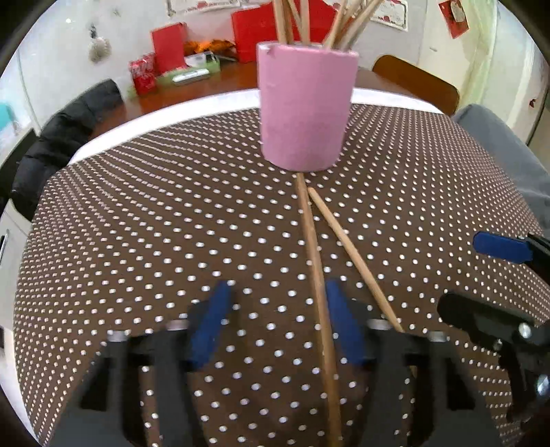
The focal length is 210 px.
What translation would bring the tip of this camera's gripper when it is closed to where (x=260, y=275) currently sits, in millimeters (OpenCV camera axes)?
(-10, -7, -1)

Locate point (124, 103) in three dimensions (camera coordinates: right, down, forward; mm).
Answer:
(-432, -360, 400)

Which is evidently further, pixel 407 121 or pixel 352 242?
pixel 407 121

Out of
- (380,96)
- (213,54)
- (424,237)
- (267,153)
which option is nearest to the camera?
(424,237)

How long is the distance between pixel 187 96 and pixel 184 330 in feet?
1.42

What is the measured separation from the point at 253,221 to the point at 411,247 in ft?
0.40

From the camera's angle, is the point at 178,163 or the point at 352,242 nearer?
the point at 352,242

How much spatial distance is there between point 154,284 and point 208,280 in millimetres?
40

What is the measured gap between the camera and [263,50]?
10.2cm

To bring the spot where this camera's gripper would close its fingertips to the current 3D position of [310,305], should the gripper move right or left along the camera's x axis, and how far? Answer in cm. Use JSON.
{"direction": "right", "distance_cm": 2.0}

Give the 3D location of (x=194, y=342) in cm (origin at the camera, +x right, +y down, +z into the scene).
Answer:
(-3.1, 4.2, 6.8)

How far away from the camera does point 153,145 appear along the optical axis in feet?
0.73

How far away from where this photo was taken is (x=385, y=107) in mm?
293

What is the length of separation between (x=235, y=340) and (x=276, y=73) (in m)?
0.17

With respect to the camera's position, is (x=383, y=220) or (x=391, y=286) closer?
(x=391, y=286)

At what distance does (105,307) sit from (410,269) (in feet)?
0.74

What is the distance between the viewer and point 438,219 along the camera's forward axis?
153mm

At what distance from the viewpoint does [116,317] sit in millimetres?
107

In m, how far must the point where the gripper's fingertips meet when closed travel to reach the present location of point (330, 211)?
0.07

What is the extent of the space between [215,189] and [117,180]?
5.28 inches

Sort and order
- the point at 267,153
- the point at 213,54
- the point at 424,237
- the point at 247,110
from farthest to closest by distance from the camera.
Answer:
the point at 213,54
the point at 247,110
the point at 267,153
the point at 424,237

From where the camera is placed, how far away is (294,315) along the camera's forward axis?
0.12 m

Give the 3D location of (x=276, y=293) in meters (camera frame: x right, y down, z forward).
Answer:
(0.000, 0.037, 0.123)

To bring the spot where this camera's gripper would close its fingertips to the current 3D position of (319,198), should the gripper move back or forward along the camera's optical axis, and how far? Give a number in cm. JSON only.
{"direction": "forward", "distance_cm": 2.9}

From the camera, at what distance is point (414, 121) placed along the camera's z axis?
0.27 metres

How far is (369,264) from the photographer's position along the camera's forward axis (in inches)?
5.20

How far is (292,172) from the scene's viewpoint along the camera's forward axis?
0.601 feet
